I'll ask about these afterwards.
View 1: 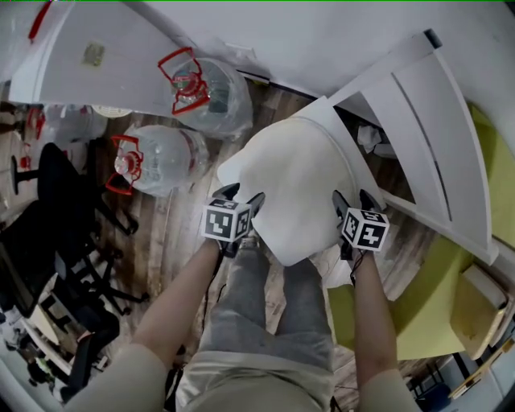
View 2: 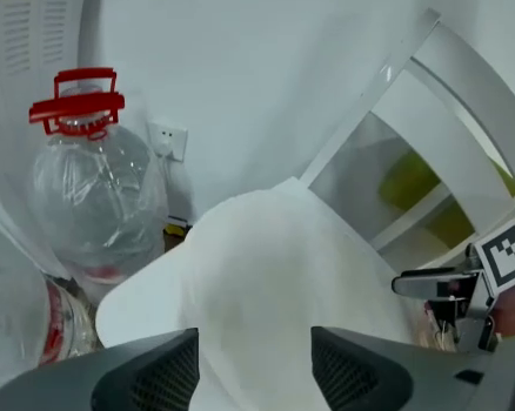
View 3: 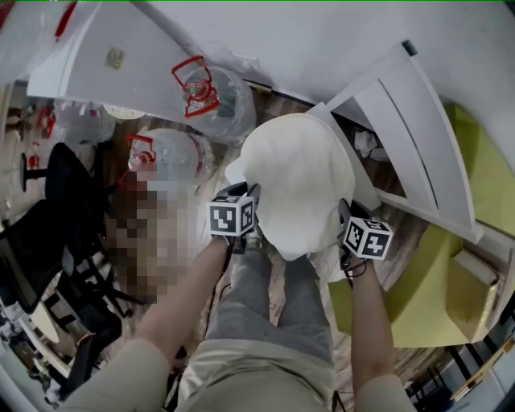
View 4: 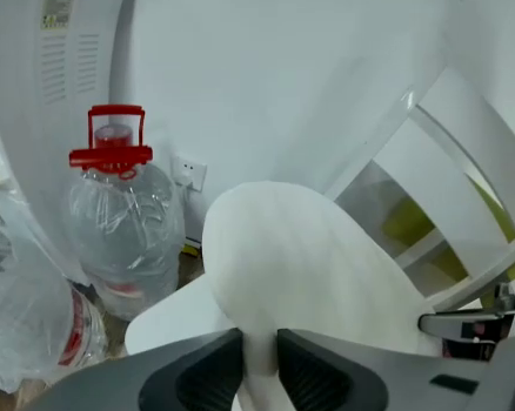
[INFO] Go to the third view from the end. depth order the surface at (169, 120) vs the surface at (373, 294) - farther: surface at (169, 120)
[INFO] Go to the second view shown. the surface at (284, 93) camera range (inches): 13.9
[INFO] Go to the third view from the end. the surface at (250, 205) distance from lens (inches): 9.3
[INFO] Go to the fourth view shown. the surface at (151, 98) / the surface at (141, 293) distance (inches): 18.3
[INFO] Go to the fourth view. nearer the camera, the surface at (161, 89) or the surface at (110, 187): surface at (110, 187)
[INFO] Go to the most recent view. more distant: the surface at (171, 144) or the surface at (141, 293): surface at (171, 144)
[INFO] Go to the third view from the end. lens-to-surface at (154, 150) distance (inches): 16.8
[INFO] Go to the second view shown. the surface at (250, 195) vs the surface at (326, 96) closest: surface at (250, 195)
